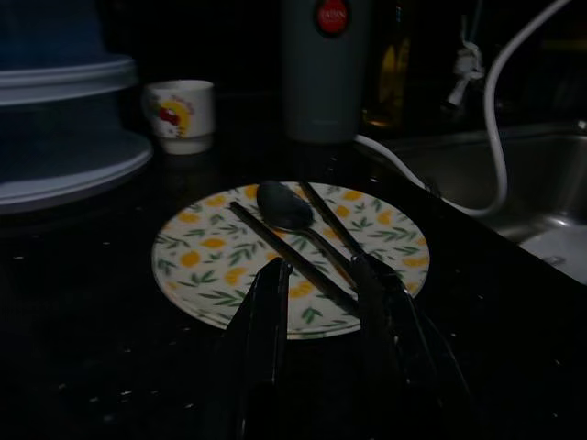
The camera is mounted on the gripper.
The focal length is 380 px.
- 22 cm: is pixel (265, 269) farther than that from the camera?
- Nope
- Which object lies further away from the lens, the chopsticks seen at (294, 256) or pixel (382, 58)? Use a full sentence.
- Comparing the chopsticks seen at (294, 256) with pixel (382, 58), the object at greater depth is pixel (382, 58).
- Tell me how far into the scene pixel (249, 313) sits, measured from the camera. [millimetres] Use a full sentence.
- Pixel (249, 313) is at a depth of 80 mm.
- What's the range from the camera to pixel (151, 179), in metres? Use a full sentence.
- The z-distance from the camera to pixel (151, 179) is 0.404 m.
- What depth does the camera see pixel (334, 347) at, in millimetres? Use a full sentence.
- The z-distance from the camera to pixel (334, 347) is 197 mm.
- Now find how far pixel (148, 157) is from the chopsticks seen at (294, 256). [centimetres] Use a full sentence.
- The vector from the chopsticks seen at (294, 256) to pixel (148, 157) has a length of 26.4 cm.
